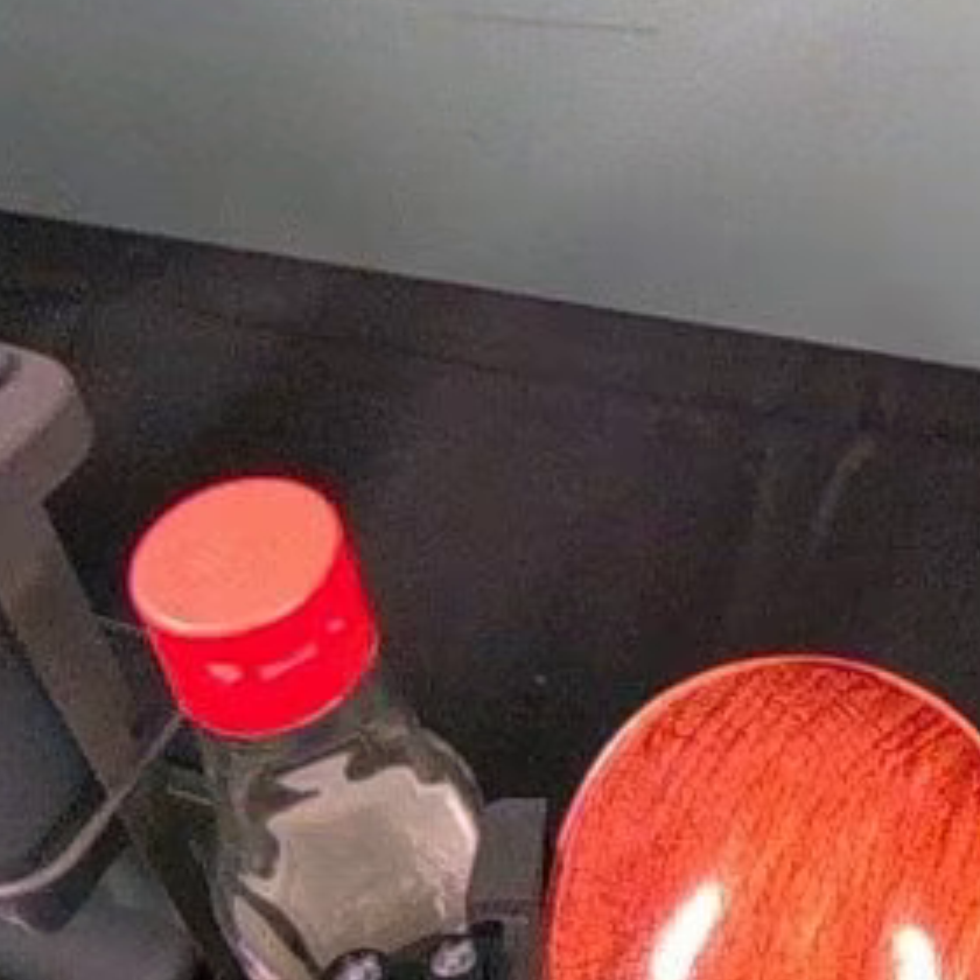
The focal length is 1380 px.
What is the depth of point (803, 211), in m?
0.82
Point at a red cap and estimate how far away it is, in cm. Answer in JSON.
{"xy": [250, 600], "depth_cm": 18.1}
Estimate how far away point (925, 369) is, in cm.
47.4
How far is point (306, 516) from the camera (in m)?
0.19
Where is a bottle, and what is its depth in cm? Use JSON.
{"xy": [341, 806], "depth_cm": 20.6}
